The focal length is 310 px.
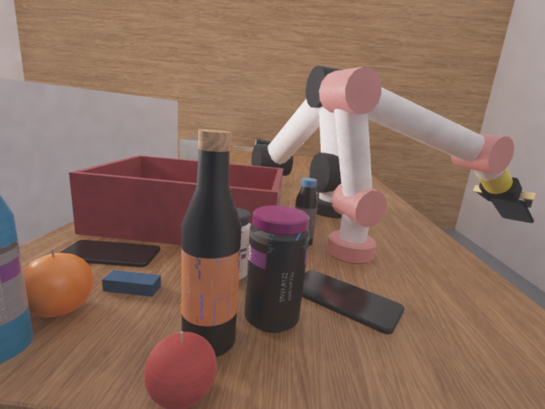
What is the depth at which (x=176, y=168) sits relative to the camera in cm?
80.1

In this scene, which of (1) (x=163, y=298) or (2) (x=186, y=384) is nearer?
(2) (x=186, y=384)

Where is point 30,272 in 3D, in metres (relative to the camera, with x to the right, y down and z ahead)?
(-0.265, 0.074, 0.340)

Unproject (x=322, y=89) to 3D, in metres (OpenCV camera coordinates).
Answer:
(0.083, -0.191, 0.514)

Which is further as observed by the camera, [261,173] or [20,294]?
[261,173]

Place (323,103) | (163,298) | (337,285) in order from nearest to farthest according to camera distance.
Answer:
(163,298) → (337,285) → (323,103)

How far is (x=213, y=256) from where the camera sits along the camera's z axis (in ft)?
0.961

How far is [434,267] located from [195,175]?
58.3 centimetres

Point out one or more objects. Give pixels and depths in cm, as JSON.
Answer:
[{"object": "phone", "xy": [113, 253], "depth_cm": 51.5}, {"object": "jar", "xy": [276, 267], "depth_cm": 34.0}, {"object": "block", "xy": [131, 283], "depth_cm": 41.7}]

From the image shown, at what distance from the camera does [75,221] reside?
0.586m

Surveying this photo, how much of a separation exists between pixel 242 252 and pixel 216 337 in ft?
0.511

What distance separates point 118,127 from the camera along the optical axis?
1399 millimetres

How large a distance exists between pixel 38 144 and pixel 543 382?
1.259m

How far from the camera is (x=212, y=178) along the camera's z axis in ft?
0.938

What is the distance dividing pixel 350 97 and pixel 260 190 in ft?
0.689

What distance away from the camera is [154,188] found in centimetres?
55.8

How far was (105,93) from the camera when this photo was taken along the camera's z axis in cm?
127.6

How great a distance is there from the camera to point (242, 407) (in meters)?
0.274
